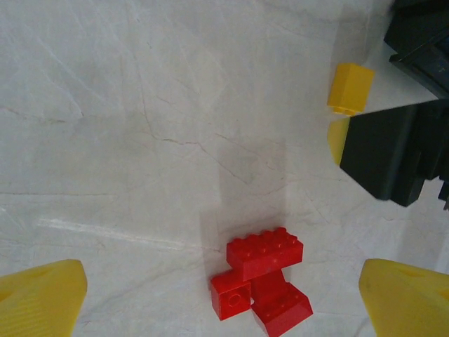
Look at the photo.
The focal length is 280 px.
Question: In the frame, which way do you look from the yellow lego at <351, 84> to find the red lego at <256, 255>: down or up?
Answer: down

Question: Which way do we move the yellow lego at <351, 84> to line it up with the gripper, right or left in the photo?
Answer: left

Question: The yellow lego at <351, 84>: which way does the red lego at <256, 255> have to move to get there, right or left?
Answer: right

